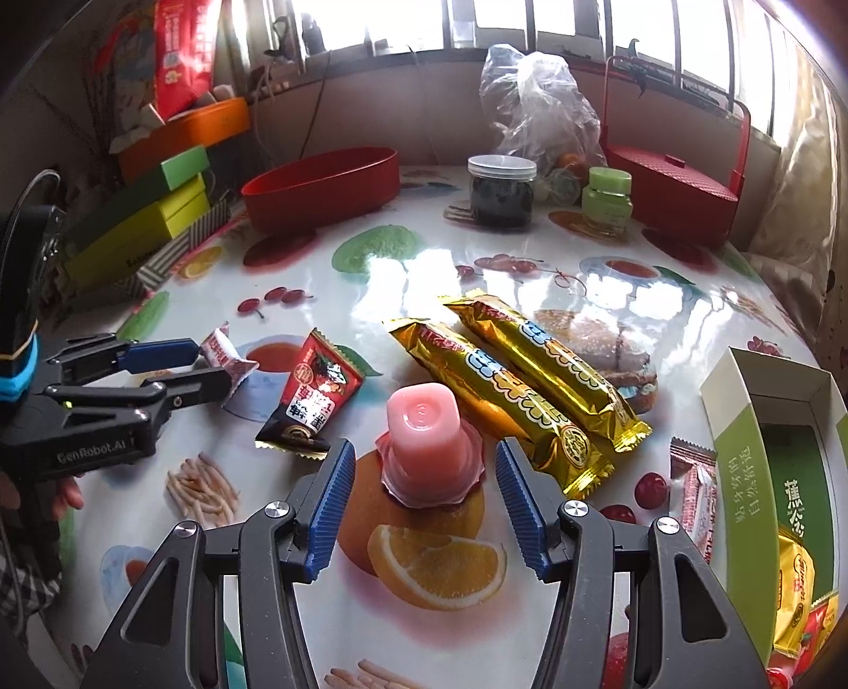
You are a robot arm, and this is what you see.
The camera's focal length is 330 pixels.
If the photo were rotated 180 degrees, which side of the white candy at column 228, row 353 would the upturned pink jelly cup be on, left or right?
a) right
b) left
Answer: b)
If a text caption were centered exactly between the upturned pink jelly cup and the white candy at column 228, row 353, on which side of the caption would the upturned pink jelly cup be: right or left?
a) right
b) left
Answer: a)
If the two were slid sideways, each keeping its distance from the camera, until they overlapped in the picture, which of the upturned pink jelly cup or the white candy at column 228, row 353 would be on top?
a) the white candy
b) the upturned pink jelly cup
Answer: b)
